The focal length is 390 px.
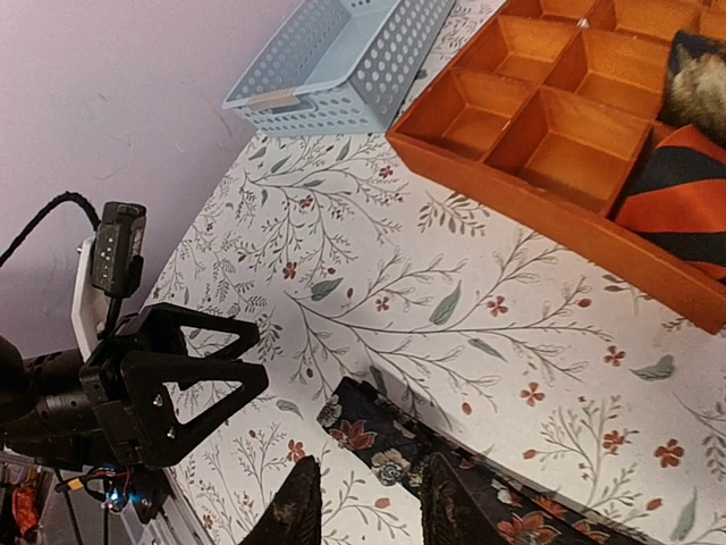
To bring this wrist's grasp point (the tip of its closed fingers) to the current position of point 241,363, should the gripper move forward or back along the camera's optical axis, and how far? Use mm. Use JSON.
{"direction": "forward", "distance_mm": 106}

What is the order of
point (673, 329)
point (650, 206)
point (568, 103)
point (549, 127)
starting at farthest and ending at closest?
point (549, 127) → point (568, 103) → point (673, 329) → point (650, 206)

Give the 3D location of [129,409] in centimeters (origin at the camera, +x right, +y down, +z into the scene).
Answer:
(-12.1, 7.2, 16.6)

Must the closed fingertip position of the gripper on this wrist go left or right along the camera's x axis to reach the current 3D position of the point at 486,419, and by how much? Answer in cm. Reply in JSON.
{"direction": "right", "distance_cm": 7.2}

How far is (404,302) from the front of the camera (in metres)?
0.281

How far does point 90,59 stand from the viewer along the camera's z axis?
0.366m

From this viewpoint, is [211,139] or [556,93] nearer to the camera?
[556,93]

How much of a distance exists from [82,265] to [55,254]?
1.256 feet

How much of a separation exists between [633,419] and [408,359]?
0.152 m

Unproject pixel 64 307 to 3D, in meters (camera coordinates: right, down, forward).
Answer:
(-0.456, 0.056, 0.463)

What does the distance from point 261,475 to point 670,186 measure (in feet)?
1.097

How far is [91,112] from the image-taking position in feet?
1.309

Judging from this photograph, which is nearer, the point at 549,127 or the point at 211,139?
the point at 549,127

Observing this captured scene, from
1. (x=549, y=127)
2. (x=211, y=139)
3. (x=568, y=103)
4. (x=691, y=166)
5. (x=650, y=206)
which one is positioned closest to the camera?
(x=691, y=166)

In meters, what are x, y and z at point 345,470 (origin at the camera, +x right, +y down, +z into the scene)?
(-0.014, 0.140, 0.247)

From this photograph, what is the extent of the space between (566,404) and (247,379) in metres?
0.182

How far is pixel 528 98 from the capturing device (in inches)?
9.30

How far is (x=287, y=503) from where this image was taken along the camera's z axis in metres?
0.067

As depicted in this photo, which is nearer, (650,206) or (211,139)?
(650,206)

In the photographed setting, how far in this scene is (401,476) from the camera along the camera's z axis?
0.200m

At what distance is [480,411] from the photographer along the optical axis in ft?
0.723

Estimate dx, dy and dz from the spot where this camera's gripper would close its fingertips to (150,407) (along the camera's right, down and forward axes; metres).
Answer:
(-0.112, 0.018, 0.077)

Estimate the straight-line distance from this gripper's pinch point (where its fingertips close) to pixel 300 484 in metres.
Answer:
0.025

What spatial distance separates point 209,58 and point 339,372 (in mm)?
483

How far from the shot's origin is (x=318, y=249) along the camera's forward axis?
1.145 feet

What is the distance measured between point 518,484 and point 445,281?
0.478 ft

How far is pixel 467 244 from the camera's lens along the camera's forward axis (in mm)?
273
